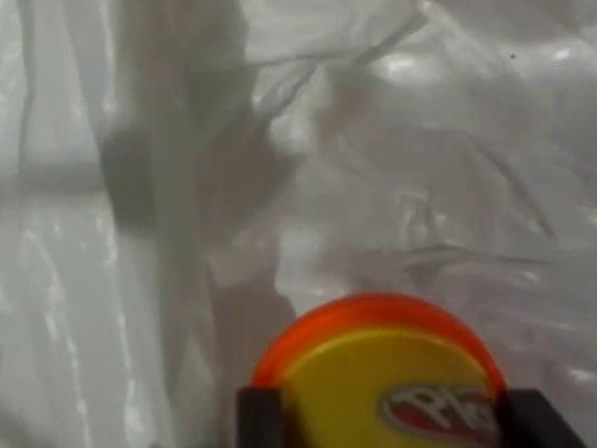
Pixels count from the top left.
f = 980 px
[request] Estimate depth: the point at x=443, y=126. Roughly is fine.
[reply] About 0.21 m
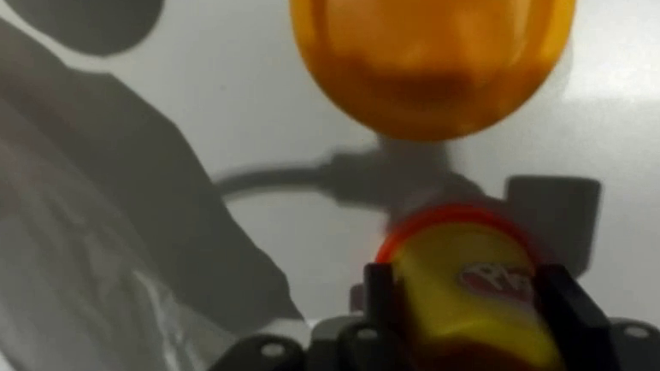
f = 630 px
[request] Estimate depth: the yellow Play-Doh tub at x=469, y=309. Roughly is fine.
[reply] About 0.14 m
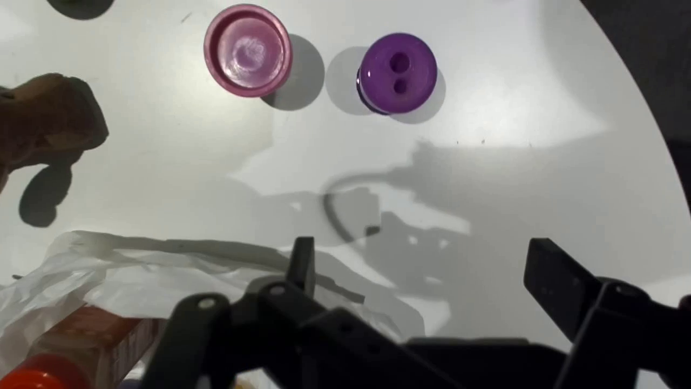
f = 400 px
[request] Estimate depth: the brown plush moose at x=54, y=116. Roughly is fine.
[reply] About 0.26 m
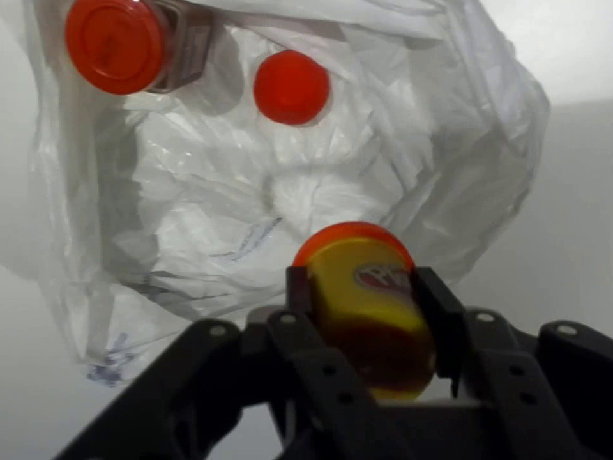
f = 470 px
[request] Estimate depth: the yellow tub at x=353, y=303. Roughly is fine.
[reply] About 0.14 m
